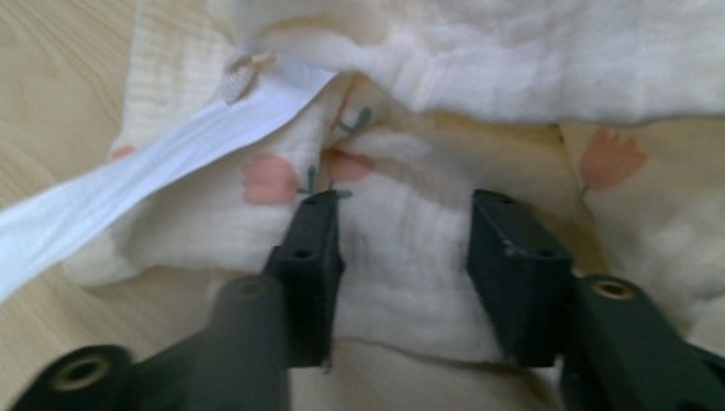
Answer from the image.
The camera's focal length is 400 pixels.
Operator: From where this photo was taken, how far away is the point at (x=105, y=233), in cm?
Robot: 11.4 cm.
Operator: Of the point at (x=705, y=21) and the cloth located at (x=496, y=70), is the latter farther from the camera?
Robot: Yes.
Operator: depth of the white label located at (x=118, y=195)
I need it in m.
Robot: 0.096 m.
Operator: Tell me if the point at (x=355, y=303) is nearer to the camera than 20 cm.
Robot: Yes.
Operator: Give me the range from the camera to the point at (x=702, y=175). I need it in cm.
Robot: 6.9 cm.
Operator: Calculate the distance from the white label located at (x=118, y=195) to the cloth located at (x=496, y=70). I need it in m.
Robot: 0.092 m.
